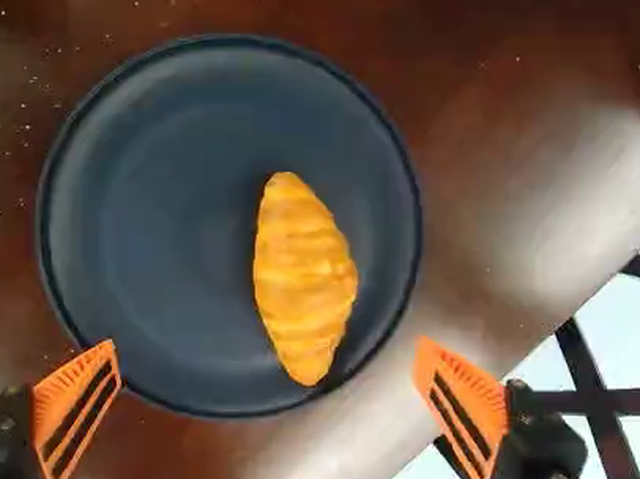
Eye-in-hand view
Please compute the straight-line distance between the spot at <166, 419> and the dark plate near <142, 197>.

roughly 17.0 cm

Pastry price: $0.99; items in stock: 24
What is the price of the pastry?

The pastry costs $0.99.

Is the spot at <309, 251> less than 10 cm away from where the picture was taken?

no

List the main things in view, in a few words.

Croissant, plate, table, orange gripper fingers

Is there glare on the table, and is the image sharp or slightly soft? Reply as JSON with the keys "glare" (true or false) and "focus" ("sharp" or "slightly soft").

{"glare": true, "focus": "slightly soft"}

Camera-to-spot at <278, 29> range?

roughly 25.6 cm

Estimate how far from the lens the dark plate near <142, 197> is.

roughly 24.2 cm

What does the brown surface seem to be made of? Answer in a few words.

Dark polished wood

